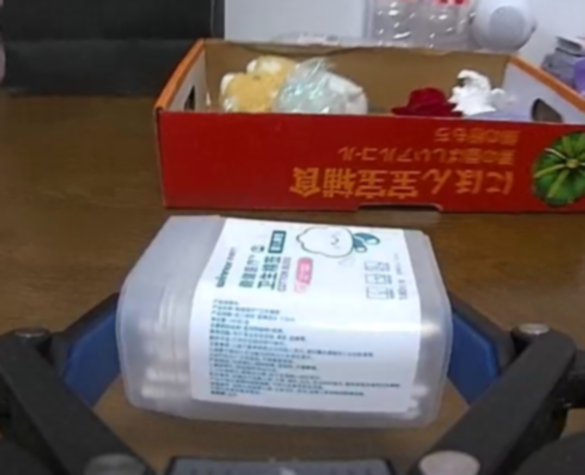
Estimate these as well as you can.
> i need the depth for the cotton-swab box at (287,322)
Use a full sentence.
The cotton-swab box at (287,322) appears at a camera distance of 13.0 centimetres.
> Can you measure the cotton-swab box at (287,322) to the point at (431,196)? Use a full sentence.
Taking depth into account, the cotton-swab box at (287,322) and the point at (431,196) are 28.0 centimetres apart.
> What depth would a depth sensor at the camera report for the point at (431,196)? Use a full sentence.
The camera sees the point at (431,196) at a depth of 38.8 centimetres.
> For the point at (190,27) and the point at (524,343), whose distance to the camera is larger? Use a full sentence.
In this photo, of the point at (190,27) and the point at (524,343), the more distant one is the point at (190,27).
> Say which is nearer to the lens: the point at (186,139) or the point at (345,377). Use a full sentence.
Checking the point at (186,139) against the point at (345,377), the one with less depth is the point at (345,377).
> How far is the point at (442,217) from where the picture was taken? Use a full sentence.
The camera depth at the point at (442,217) is 39.3 centimetres.
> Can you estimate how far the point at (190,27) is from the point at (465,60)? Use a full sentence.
As the crow flies, the point at (465,60) to the point at (190,27) is 29.8 centimetres.
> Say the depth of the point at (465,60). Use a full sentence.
The point at (465,60) appears at a camera distance of 56.2 centimetres.
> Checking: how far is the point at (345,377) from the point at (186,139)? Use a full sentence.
The Euclidean distance from the point at (345,377) to the point at (186,139) measures 26.2 centimetres.
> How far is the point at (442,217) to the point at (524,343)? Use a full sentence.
Taking depth into account, the point at (442,217) and the point at (524,343) are 29.3 centimetres apart.
